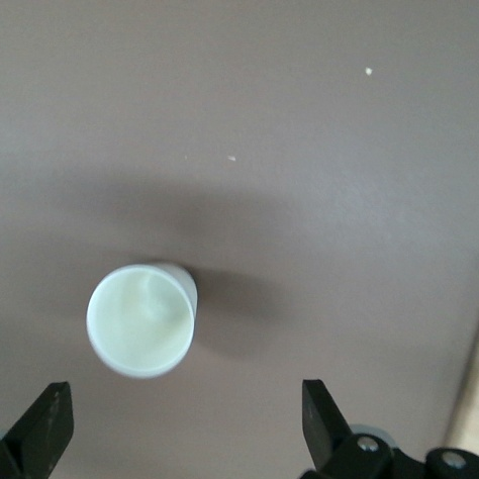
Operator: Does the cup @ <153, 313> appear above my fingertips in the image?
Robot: Yes
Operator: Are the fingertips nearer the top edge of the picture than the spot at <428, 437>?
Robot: Yes
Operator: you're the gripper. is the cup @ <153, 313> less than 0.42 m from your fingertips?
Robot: Yes
